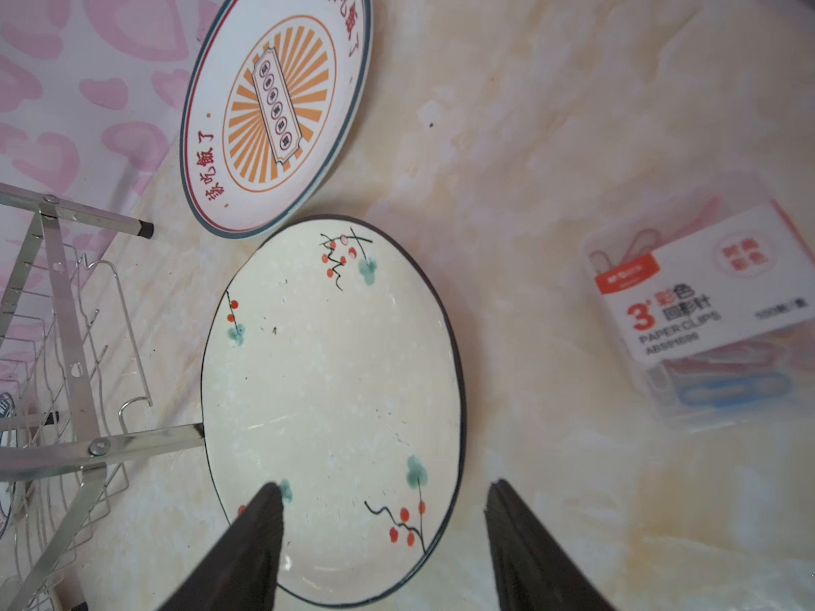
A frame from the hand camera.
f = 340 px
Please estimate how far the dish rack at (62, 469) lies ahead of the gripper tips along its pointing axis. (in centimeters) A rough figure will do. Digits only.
7
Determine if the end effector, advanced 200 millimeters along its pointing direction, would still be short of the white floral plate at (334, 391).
no
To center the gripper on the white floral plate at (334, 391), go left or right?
left
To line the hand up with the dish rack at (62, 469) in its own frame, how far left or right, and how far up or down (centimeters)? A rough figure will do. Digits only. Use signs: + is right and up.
(-17, -7)
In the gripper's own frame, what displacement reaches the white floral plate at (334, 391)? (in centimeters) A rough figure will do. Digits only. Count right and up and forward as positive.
(-3, -5, 10)
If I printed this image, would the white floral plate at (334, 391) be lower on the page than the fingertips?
no
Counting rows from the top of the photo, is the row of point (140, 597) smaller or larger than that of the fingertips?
larger
